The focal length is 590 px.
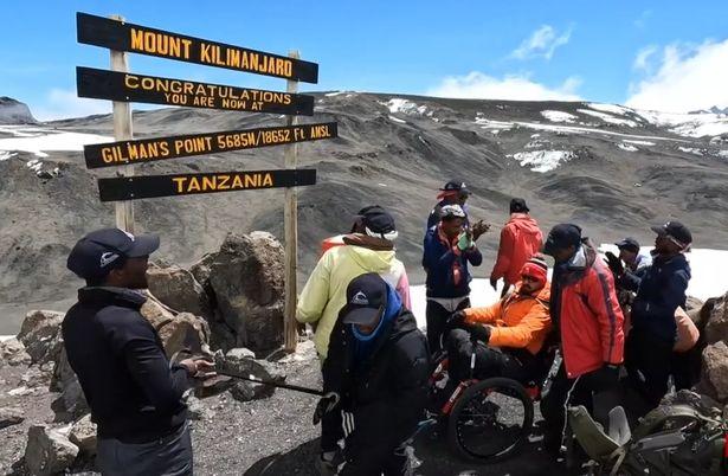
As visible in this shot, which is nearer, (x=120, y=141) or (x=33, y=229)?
(x=120, y=141)

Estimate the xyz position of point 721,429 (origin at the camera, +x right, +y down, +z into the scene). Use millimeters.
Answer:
(2110, 1129, 3506)

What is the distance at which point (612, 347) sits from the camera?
14.2 feet

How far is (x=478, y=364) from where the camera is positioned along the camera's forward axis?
4801 mm

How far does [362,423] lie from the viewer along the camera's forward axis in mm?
3357

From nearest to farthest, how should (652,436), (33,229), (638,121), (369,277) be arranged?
(369,277) → (652,436) → (33,229) → (638,121)

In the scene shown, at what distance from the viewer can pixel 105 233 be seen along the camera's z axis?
111 inches

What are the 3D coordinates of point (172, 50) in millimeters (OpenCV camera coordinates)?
(-1849, -1809, 5727)

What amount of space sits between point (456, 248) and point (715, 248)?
762 inches

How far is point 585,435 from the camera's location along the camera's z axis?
4.10 metres

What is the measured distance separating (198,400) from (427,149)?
34.8 m

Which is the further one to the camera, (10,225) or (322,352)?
(10,225)

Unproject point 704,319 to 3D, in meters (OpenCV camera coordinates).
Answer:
(3.38, 0.80, 5.89)

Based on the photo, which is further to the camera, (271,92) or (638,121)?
(638,121)

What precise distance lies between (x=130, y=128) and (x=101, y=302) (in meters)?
3.32

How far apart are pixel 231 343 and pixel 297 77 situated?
326 centimetres

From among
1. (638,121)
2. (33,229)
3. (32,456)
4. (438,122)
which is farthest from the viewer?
(638,121)

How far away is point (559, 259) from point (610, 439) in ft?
4.21

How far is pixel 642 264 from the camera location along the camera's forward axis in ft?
19.9

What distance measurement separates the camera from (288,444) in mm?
5176

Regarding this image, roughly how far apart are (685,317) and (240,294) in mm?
4748

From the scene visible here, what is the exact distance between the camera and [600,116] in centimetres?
7269

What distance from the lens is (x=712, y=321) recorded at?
557cm
